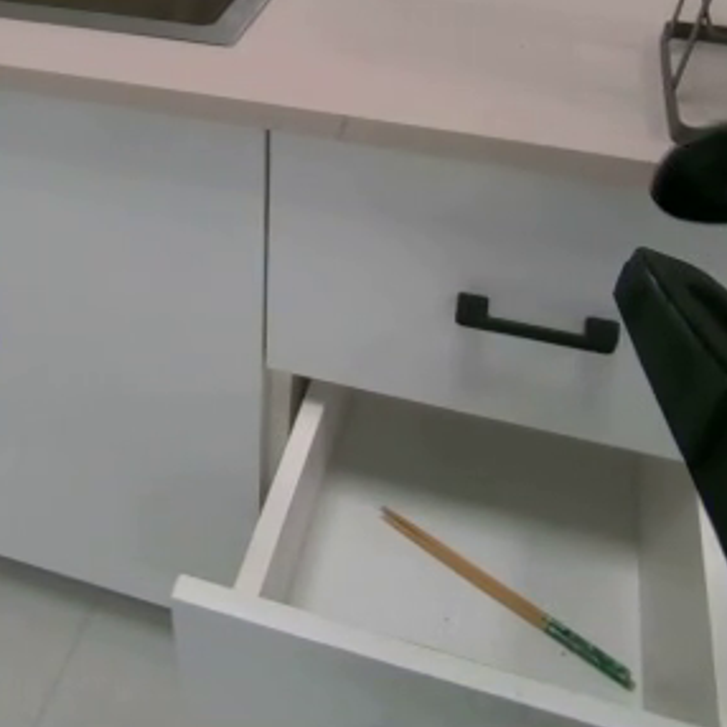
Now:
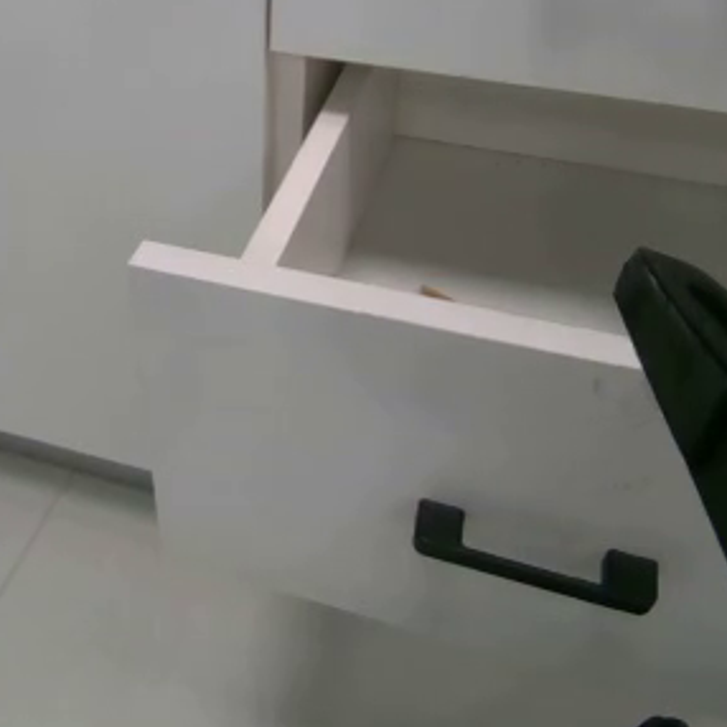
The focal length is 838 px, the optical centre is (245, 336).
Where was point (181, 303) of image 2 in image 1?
[204, 623]
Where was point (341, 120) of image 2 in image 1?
[318, 410]
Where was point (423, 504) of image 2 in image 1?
out of view
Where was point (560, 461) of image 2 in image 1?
out of view
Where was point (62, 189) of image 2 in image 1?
[103, 429]
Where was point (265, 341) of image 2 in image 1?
[259, 650]
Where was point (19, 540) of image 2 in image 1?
[56, 655]
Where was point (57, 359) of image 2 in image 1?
[93, 530]
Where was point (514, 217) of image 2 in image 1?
[454, 436]
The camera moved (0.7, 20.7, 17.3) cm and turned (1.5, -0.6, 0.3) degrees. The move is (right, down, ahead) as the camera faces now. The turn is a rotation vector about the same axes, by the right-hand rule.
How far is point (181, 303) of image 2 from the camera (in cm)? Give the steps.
Match in image 1: (204, 623)
Lens distortion: small
Corrected for the turn = (204, 623) rotated by (-1.5, 0.6, -0.3) degrees = (214, 648)
Shift in y = 648 - 303 = 345 px
Pixels from centre = 648 - 336 = 312 px
Depth = (focal length * move down - pixels from centre * move ahead) / shift = (838 * 20.7 - 312 * 17.3) / 345 = (17346.6 - 5397.6) / 345 = 11949 / 345 = 34.6 cm
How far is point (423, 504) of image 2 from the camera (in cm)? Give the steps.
Match in image 1: out of view, so can't triangulate
Depth by eye ~ 37.0 cm
